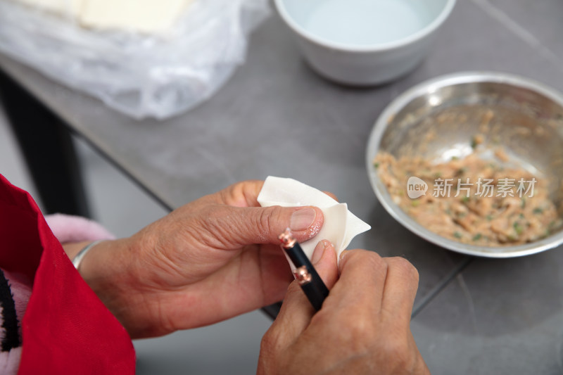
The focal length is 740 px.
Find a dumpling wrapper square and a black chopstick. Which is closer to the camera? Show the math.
Dumpling wrapper square: pixel (314, 197), depth ≈ 50.3 cm
Black chopstick: pixel (304, 271), depth ≈ 44.5 cm
Depths: 44.5 < 50.3
Answer: black chopstick
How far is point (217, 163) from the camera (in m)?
0.680
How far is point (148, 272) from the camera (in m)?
0.560
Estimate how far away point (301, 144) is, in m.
0.682
